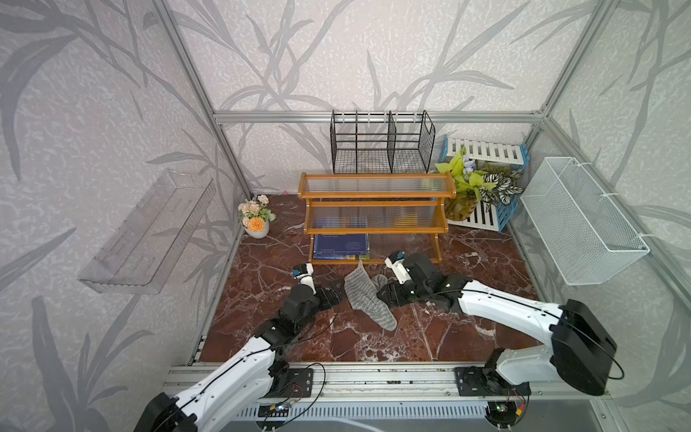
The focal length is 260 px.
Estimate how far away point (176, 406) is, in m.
0.434
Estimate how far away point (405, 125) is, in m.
1.020
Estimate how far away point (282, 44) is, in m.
0.801
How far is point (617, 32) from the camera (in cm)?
70.8
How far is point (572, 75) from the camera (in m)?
0.837
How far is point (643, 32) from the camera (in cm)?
64.5
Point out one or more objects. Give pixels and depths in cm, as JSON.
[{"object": "flower pot with orange flowers", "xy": [256, 217], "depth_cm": 99.5}, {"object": "blue book", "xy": [356, 247], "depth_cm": 99.5}, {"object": "white wire mesh basket", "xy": [594, 233], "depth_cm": 63.1}, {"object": "black wire mesh organizer", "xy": [362, 143], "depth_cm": 107.3}, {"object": "green potted plant", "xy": [474, 185], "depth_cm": 92.4}, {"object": "white and blue slatted crate", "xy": [515, 157], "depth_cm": 97.4}]
